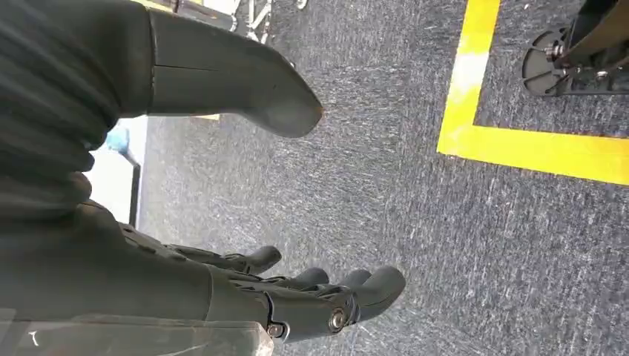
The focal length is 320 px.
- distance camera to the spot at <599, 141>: 43.5 cm
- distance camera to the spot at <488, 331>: 54.4 cm
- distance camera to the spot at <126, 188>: 258.8 cm
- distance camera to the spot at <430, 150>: 62.3 cm
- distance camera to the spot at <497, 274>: 53.3 cm
